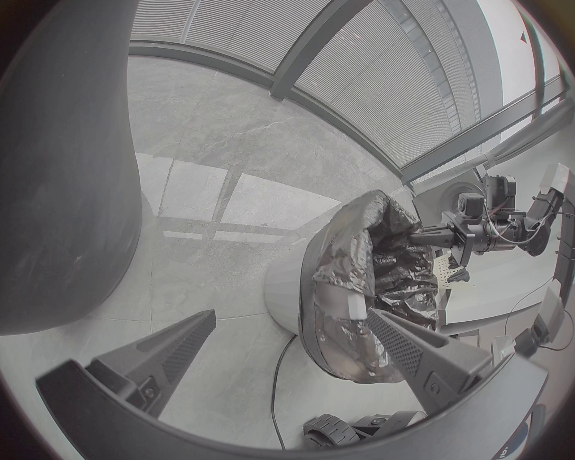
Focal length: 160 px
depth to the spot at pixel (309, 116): 70.7 centimetres
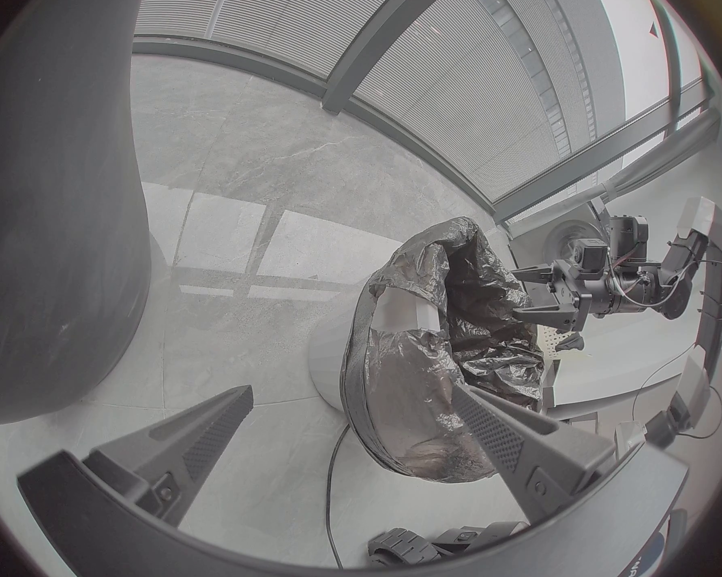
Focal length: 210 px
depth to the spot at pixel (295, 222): 36.7 centimetres
